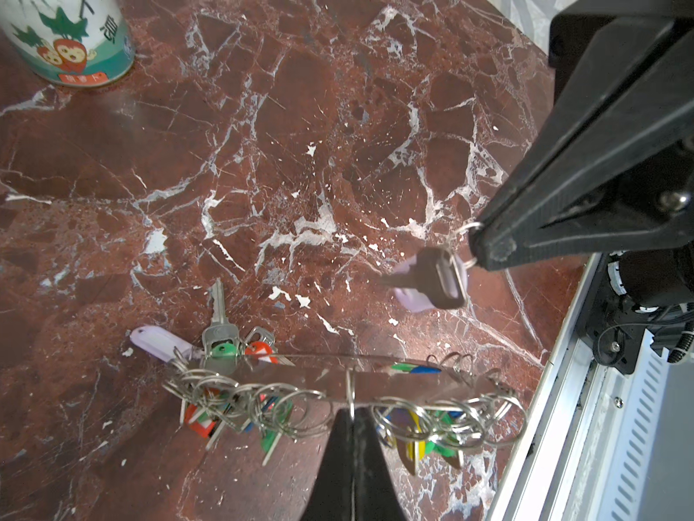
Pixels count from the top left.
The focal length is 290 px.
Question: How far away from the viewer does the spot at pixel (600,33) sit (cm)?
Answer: 9.3 cm from the camera.

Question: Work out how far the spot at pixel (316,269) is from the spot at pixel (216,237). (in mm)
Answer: My estimate is 87 mm.

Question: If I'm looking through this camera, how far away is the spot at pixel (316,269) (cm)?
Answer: The camera is 26.0 cm from the spot at pixel (316,269).

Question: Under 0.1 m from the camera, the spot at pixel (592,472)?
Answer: No

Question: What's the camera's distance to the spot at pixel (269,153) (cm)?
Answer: Maybe 28.1 cm.

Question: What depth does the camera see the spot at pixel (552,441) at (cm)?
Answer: 26.5 cm or so.

